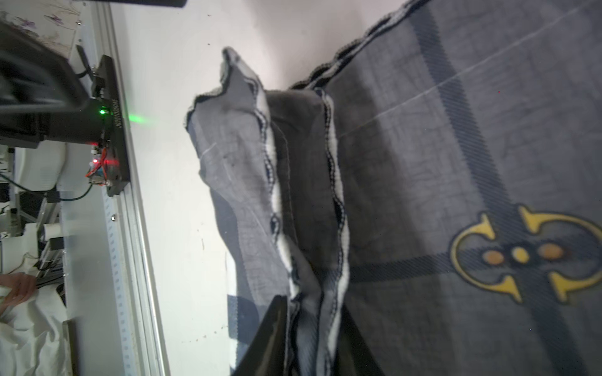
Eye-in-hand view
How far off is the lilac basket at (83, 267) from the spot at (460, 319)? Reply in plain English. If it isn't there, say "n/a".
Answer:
n/a
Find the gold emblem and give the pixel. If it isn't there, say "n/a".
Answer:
(520, 254)
